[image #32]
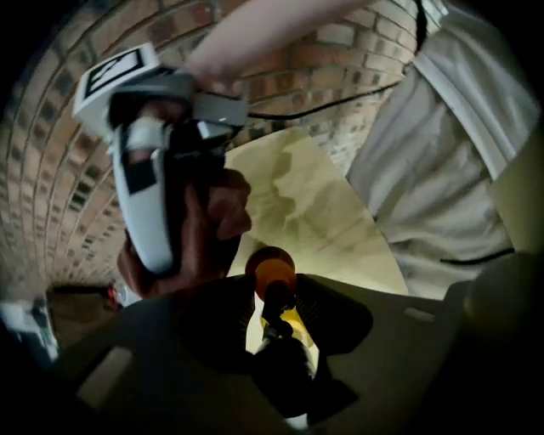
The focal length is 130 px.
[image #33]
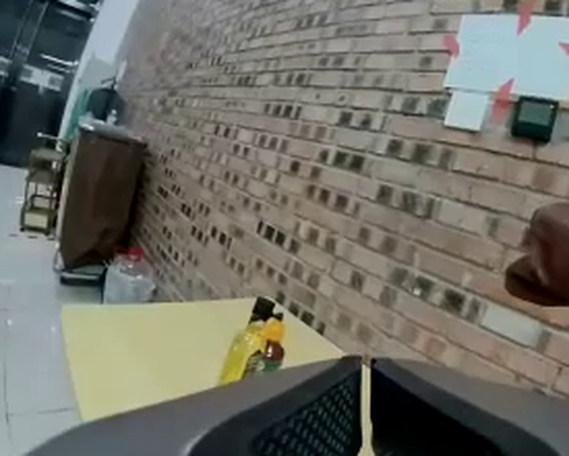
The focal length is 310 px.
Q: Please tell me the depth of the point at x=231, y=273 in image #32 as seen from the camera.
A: 24.0 centimeters
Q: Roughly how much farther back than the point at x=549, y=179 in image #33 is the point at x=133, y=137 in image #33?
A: 152.8 centimeters
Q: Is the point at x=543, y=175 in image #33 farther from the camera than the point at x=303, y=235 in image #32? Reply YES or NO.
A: YES
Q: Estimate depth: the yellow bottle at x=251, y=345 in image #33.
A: 50.8 centimeters
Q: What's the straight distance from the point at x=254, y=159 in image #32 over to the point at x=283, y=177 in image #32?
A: 9.9 centimeters
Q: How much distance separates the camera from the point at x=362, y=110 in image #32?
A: 37.6 centimeters
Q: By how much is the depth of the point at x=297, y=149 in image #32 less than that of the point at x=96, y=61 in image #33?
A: 352.4 centimeters
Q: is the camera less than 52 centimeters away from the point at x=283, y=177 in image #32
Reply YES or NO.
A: YES
